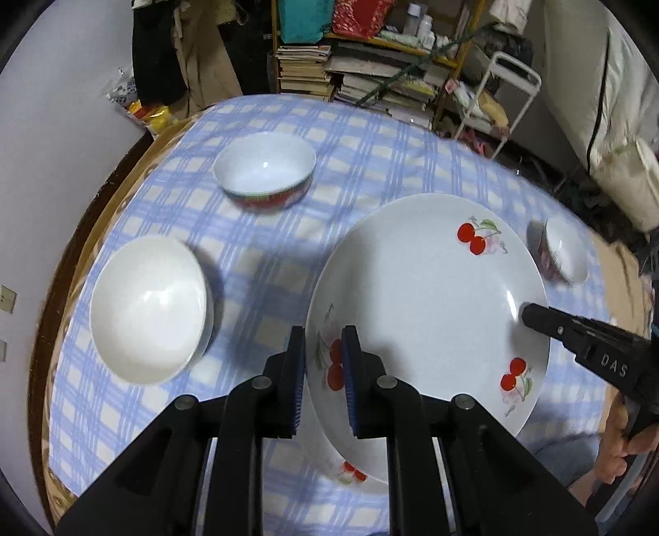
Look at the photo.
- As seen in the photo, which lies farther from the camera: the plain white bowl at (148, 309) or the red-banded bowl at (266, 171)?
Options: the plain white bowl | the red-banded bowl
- the red-banded bowl
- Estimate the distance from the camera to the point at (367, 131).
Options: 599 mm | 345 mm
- 345 mm
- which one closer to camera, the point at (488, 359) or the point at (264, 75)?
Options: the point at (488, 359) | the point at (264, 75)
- the point at (488, 359)
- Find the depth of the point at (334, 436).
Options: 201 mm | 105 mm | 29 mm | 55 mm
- 105 mm
